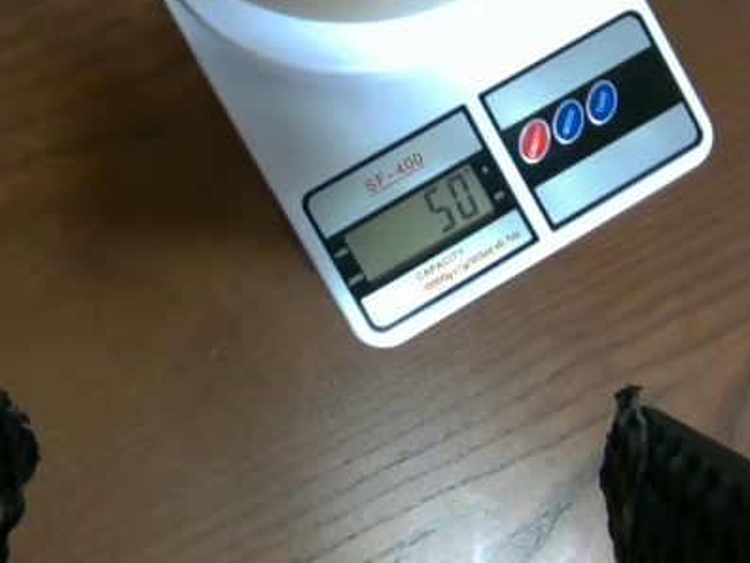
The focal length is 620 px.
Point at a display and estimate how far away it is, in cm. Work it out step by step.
Location: (446, 209)
Edges: (356, 257), (482, 188)
Size in pixels = √((482 - 356)² + (257 - 188)²) = 144 px
True size ≈ 5.1 cm
Depth = focal length · true size / size in pixels = 620 · 5.1 / 144 = 22.0 cm
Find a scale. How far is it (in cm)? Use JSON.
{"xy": [463, 127], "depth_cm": 21.5}
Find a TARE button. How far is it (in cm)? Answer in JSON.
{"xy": [603, 97], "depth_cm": 21.9}
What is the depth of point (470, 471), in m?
0.223
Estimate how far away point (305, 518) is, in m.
0.221
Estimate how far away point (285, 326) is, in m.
0.229
